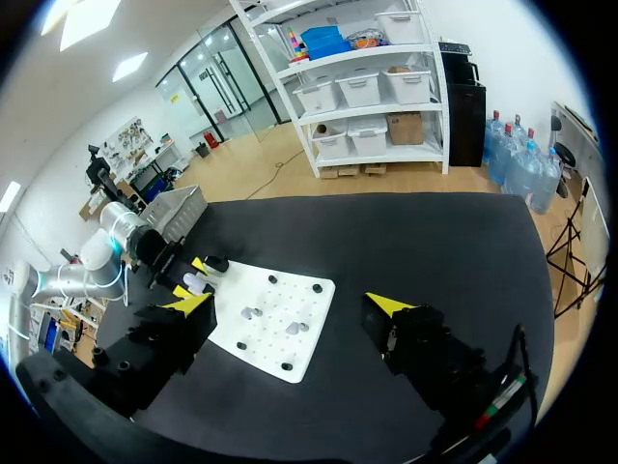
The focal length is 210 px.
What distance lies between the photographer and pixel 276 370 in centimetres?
22.4

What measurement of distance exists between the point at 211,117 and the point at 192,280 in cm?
448.6

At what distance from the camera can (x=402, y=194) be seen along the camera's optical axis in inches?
13.84

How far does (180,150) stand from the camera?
4.022 metres

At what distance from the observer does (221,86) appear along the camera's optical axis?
10.108 ft

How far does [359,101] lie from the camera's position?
1176mm

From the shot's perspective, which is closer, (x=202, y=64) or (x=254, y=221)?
(x=254, y=221)

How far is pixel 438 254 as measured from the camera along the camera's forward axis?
0.247 m

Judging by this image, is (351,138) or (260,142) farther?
(260,142)

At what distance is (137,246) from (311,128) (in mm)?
1690

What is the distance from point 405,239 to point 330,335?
7.24 inches

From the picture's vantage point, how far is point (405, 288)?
0.791 feet

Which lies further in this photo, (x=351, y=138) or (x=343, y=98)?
(x=351, y=138)

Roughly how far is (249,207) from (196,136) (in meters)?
4.760

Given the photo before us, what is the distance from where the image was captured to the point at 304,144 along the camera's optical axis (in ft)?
5.314

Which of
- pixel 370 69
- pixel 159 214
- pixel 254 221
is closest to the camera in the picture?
pixel 254 221

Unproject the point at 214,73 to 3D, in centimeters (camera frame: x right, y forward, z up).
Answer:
(-156.0, 288.4, 289.9)

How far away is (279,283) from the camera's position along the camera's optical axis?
0.322 metres

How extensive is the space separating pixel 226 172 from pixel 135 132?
262.3 cm

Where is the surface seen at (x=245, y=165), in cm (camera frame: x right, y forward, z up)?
(-70.0, 268.8, 82.3)

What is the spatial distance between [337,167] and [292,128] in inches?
69.28

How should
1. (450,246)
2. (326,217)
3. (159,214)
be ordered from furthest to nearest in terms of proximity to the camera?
1. (159,214)
2. (326,217)
3. (450,246)

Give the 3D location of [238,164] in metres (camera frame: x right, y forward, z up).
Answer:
(-0.857, 2.832, 0.889)
